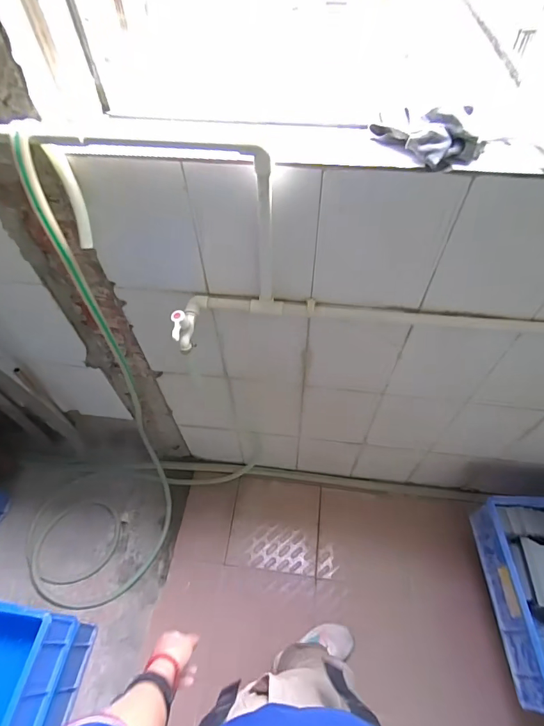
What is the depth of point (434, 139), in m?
0.482
